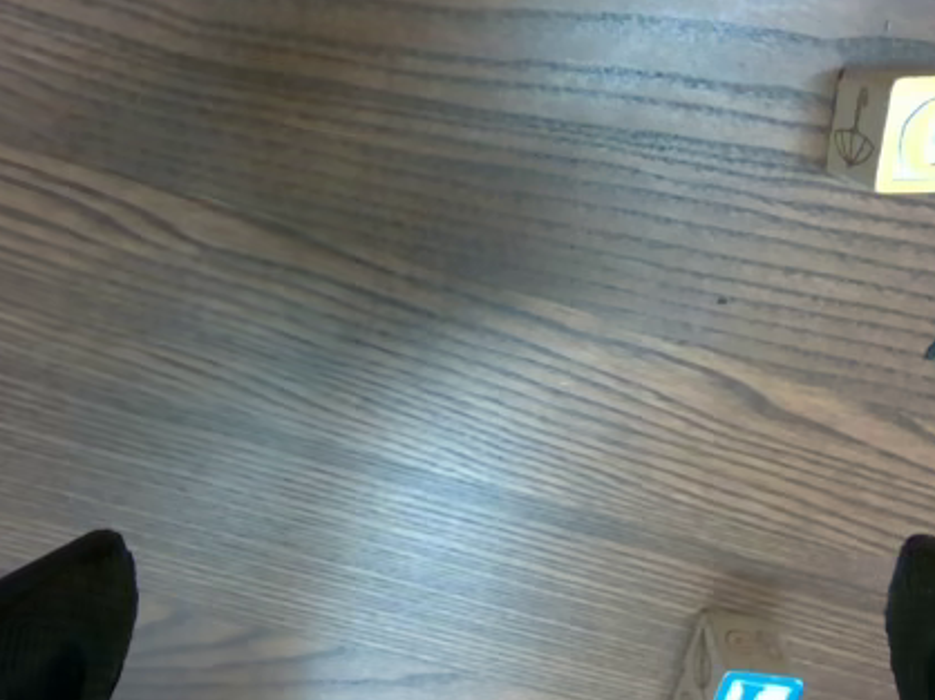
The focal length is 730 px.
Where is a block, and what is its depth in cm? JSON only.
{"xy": [913, 121], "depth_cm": 18.8}
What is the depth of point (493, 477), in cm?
26.2
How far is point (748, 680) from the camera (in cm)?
26.4
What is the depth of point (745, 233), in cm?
23.1
